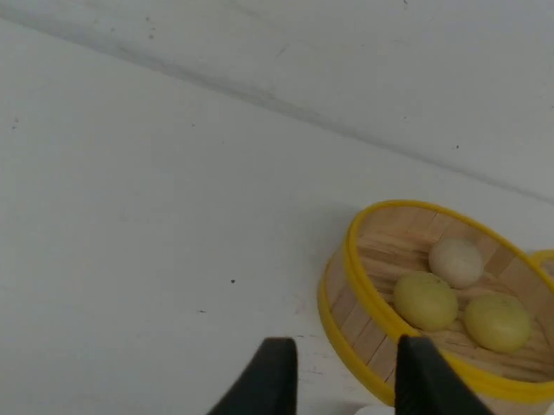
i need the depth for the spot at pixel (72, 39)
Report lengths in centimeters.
72.6 centimeters

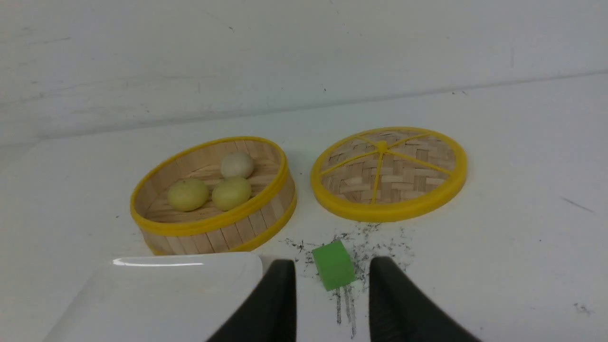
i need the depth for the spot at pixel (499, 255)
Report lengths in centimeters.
45.4 centimeters

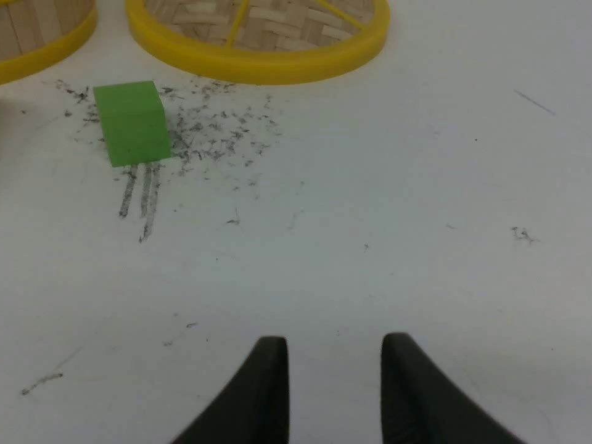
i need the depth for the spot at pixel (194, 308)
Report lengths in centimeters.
26.0 centimeters

